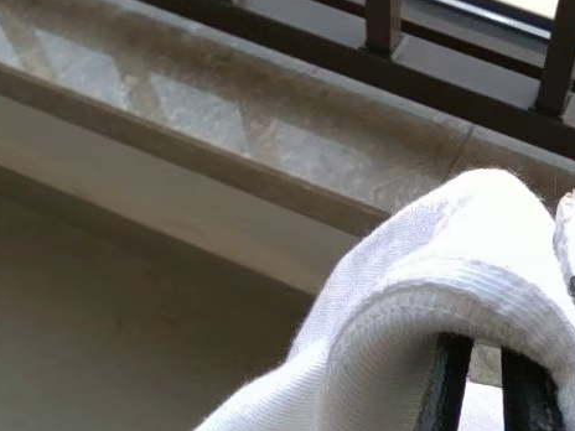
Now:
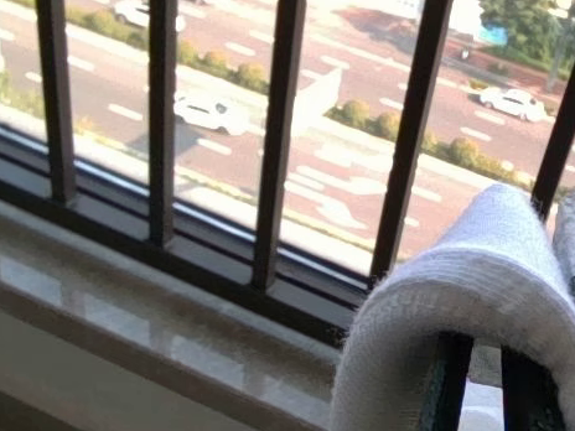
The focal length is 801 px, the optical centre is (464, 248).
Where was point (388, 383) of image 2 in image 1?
on the gripper
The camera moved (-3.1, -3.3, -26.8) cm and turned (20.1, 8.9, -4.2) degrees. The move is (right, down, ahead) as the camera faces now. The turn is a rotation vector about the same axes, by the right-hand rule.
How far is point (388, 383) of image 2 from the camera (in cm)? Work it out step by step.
Match in image 1: it moves with the camera, so can't triangulate
Depth by eye ≈ 10.2 cm
